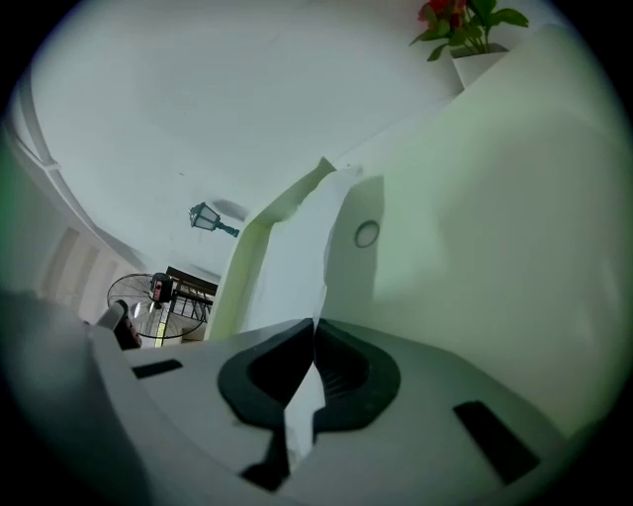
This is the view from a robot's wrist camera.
Comparing how far pixel (x=229, y=322) and pixel (x=210, y=176) are from the camera, the farther is pixel (x=210, y=176).
Comparing how far pixel (x=209, y=147) and pixel (x=373, y=162) are from the camera, the farther is pixel (x=209, y=147).
Comparing how far pixel (x=247, y=210) and pixel (x=267, y=195) are from the camera, the farther is pixel (x=247, y=210).
The distance from the camera to pixel (x=291, y=112) comes out to 7.1 inches.
